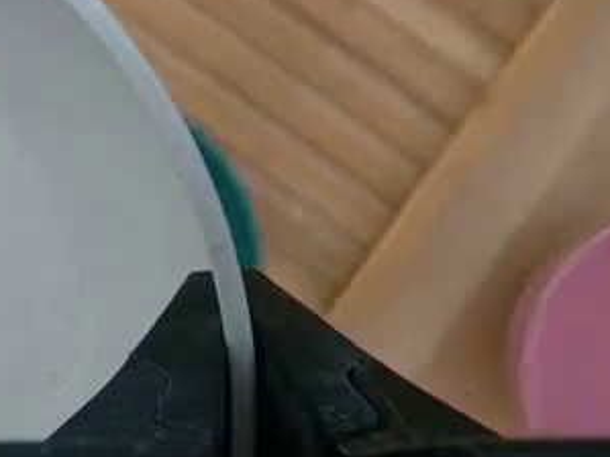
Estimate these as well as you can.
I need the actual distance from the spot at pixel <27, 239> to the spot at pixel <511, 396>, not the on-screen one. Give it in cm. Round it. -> The distance of the spot at pixel <27, 239> from the spot at pixel <511, 396> is about 32 centimetres.
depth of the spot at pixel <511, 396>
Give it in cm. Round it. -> From the viewpoint of this photo, the spot at pixel <511, 396> is 39 centimetres away.
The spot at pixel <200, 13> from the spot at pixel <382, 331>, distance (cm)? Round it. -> The straight-line distance between the spot at pixel <200, 13> and the spot at pixel <382, 331> is 20 centimetres.
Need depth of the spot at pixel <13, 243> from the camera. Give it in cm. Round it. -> The spot at pixel <13, 243> lies at roughly 13 centimetres from the camera.
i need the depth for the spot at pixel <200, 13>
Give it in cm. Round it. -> Judging by eye, the spot at pixel <200, 13> is 35 centimetres from the camera.
